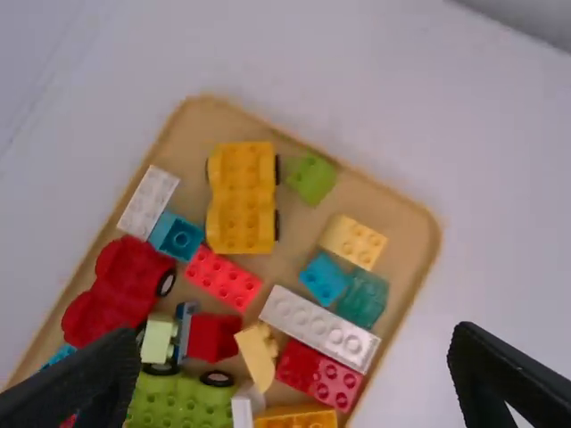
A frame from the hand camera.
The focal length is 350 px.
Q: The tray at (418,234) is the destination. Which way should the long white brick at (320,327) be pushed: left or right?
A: Right.
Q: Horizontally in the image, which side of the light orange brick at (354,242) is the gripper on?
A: Left.
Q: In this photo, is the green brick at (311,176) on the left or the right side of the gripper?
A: Right.
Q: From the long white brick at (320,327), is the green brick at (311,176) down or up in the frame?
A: Up.
